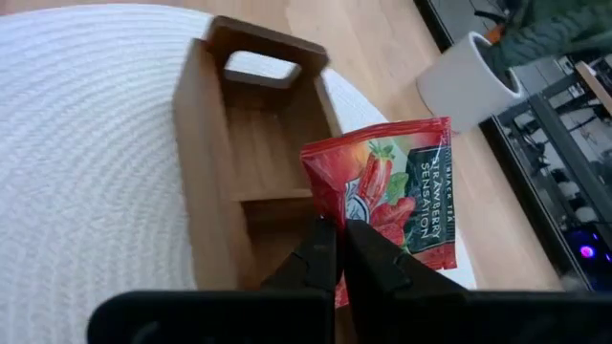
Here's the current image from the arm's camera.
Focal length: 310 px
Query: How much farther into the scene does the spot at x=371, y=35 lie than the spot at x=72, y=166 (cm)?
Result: 23.8
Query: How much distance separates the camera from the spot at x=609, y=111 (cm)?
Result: 230.6
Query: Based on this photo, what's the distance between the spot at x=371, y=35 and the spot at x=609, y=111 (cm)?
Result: 294.4
